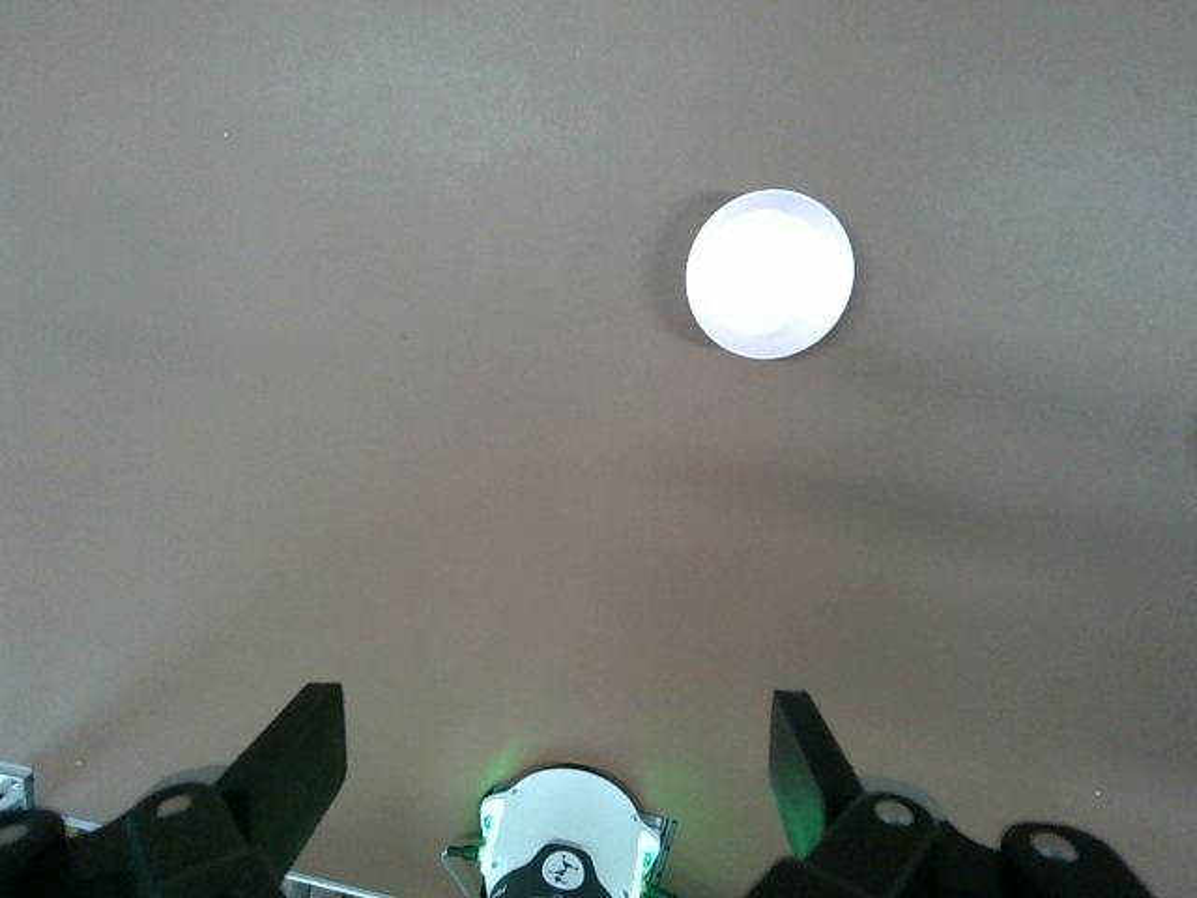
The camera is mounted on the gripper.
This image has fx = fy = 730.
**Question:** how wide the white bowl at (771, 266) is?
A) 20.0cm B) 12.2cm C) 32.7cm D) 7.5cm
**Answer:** B

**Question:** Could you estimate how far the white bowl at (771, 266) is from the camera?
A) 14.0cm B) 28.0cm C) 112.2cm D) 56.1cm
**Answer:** D

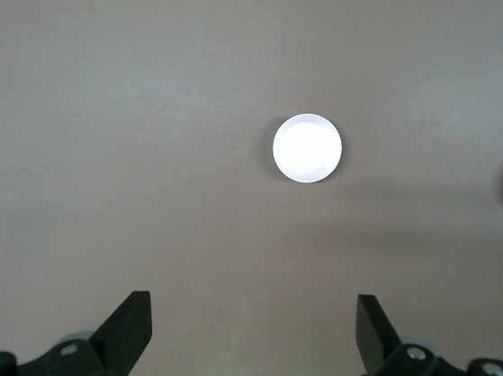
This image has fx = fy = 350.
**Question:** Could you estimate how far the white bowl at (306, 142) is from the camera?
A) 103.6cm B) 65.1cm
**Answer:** B

